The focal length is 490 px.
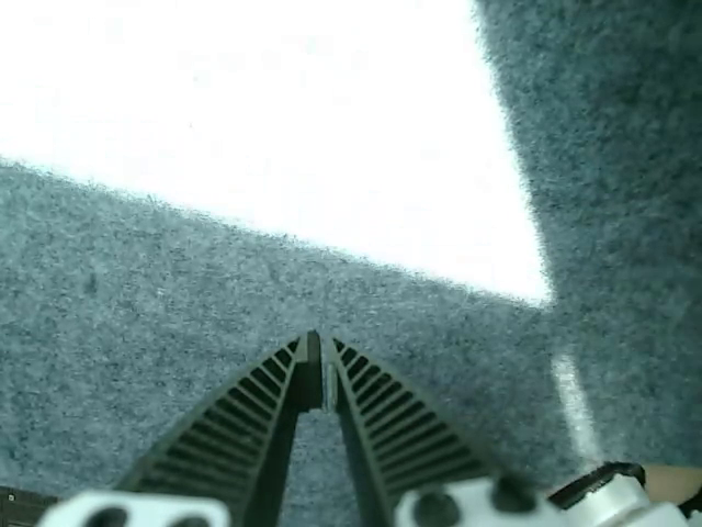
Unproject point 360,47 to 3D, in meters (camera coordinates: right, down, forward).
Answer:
(0.004, -0.071, 0.162)

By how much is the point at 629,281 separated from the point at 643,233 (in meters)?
0.020

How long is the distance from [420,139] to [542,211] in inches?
2.08

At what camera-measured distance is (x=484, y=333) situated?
20.3 centimetres

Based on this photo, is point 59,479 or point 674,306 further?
point 59,479

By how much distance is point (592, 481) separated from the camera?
0.233m

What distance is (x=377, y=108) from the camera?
0.169 metres

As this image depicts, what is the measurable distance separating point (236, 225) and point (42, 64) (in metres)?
0.082

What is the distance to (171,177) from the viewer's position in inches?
7.07

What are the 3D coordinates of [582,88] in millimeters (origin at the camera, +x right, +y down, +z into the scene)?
(78, -59, 166)

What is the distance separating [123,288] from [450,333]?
0.435 ft

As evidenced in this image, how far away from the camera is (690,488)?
0.775 feet

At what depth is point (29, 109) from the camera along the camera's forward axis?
0.171 m

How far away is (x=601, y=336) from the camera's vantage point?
0.202m

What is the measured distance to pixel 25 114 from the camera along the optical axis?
0.564 feet

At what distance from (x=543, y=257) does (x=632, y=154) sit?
0.152 feet

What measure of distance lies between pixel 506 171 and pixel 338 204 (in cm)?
6.1

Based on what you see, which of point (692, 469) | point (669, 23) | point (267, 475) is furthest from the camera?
point (692, 469)

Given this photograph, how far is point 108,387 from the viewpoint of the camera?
0.216 m

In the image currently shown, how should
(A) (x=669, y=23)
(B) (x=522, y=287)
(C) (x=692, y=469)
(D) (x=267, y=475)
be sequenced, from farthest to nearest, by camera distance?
(C) (x=692, y=469), (B) (x=522, y=287), (A) (x=669, y=23), (D) (x=267, y=475)

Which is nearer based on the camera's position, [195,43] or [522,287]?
[195,43]

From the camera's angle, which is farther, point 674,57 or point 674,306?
point 674,306

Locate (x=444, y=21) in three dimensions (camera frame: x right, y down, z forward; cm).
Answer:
(3.1, -7.8, 15.9)
